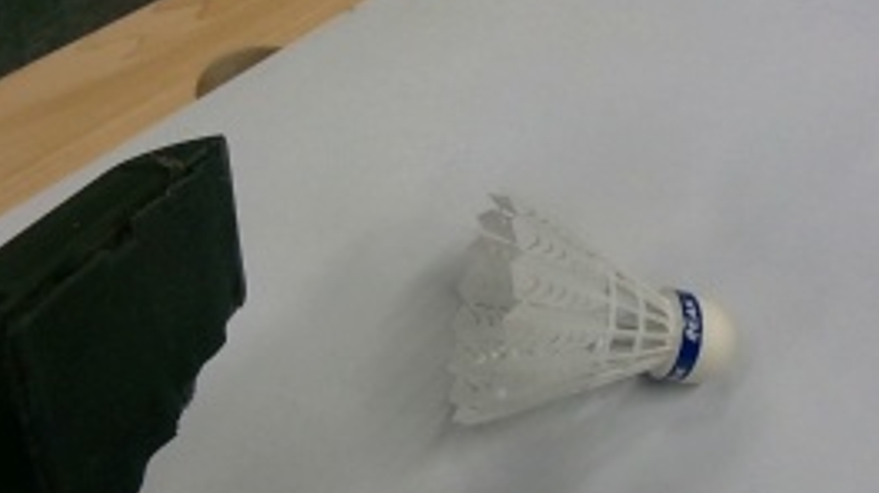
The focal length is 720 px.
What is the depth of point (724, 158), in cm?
28.0
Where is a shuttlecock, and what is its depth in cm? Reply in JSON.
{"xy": [574, 318], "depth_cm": 17.9}
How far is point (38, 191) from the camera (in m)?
0.278
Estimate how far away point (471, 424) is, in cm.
20.3
